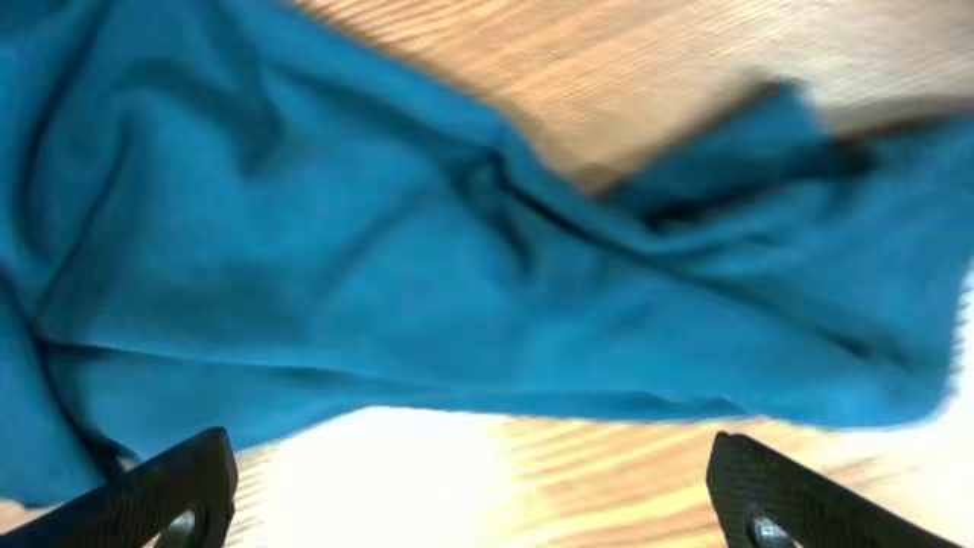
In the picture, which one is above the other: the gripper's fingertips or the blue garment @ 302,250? In the picture, the blue garment @ 302,250 is above the gripper's fingertips.
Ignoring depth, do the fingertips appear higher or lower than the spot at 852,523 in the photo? In the photo, the fingertips appear higher than the spot at 852,523.
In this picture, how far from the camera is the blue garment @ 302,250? 18 cm from the camera.
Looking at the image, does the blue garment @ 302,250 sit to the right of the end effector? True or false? False
